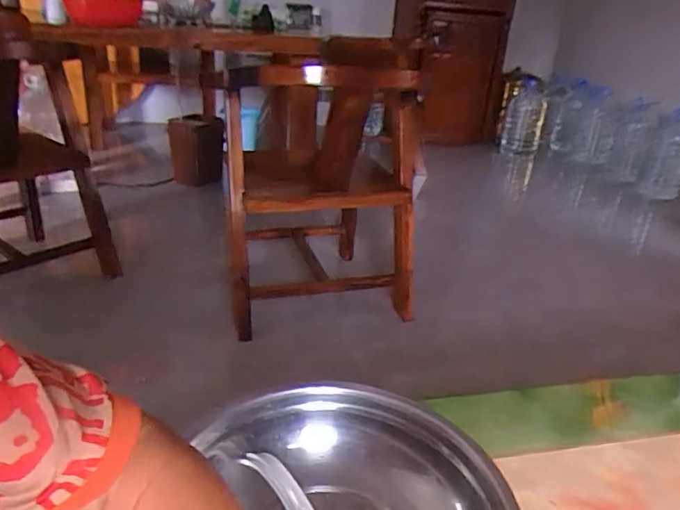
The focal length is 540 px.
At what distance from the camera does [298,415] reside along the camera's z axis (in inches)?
19.60

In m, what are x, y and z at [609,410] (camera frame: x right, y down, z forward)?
(0.297, 0.172, 0.599)

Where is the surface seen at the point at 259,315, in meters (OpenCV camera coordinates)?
(-0.252, 0.189, 1.703)

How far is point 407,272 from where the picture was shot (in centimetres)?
163.1

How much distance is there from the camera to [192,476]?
0.296m

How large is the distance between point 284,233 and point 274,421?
4.593 ft

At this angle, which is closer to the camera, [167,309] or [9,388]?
[9,388]

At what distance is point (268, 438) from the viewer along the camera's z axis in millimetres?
484

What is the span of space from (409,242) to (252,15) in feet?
4.615

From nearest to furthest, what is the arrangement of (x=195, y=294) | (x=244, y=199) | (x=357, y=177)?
(x=244, y=199) < (x=357, y=177) < (x=195, y=294)

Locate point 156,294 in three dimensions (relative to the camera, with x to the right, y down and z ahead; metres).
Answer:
(-0.717, 0.154, 2.125)

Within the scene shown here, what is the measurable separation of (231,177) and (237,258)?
8.83 inches

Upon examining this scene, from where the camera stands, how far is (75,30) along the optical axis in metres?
1.901

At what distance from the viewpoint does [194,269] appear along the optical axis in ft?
6.866

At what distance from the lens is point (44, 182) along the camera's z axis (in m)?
2.380

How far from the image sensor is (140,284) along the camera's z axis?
2.176 metres

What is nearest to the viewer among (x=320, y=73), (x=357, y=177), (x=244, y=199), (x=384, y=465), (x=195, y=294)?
(x=384, y=465)

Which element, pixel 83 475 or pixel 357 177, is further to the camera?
pixel 357 177

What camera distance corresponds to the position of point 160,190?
2710 millimetres

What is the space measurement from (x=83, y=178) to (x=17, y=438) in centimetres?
162.7

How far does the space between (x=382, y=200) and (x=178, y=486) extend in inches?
51.56

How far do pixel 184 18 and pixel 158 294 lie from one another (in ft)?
3.848
